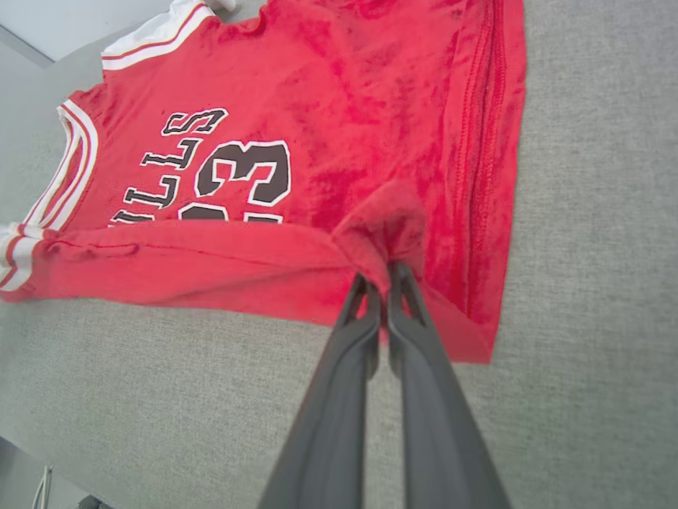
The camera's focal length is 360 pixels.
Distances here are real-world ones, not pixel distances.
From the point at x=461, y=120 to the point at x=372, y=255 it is 116 mm.
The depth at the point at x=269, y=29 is 294 mm.
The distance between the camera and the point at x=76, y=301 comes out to 296 mm.
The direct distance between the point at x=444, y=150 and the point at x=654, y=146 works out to 95 mm.
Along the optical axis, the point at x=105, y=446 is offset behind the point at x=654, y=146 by 107 mm.
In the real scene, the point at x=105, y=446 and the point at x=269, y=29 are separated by 333 mm, point to point.
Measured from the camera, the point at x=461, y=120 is 173 mm away.
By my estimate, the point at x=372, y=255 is 96 mm from the camera.
